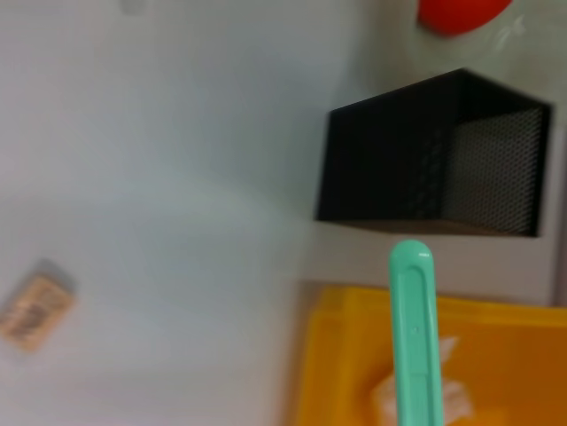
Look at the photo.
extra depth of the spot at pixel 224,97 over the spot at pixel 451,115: 5.1 cm
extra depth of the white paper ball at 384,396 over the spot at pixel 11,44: 9.3 cm
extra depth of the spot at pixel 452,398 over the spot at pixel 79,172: 10.0 cm
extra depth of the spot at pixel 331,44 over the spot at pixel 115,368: 6.2 cm
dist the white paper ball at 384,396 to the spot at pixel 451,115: 18.9 cm
